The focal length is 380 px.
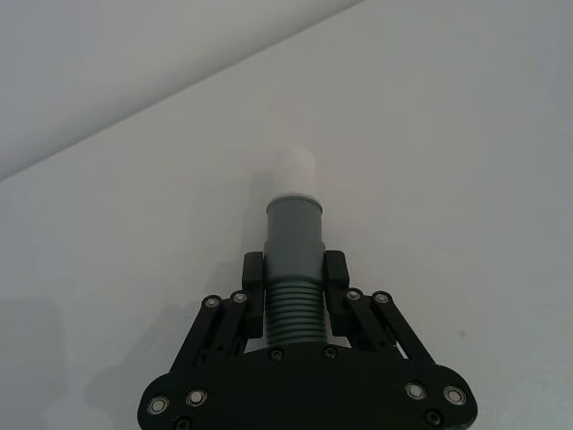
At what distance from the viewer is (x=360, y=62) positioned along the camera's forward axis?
0.28 meters

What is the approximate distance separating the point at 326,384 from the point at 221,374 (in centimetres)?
3.1

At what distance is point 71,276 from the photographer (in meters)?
0.23

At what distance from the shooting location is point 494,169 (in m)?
0.22

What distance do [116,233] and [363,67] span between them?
0.676ft

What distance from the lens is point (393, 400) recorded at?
102 mm

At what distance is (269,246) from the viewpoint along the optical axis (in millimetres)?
171

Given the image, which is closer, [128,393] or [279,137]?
[128,393]

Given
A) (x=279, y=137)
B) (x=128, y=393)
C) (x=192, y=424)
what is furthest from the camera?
(x=279, y=137)

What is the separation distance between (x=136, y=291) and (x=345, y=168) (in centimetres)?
14.4

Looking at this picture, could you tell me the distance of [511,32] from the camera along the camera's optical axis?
0.28 metres

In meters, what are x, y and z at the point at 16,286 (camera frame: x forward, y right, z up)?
(0.229, -0.166, -0.044)

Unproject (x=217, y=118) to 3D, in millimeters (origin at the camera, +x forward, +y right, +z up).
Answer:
(276, -50, 70)

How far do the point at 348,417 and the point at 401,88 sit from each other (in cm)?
22.3

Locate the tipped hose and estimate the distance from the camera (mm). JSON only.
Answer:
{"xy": [294, 230], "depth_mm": 171}

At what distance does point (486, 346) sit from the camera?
0.17m

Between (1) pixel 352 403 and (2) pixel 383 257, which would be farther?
(2) pixel 383 257

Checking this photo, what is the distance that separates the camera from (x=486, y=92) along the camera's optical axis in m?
0.25
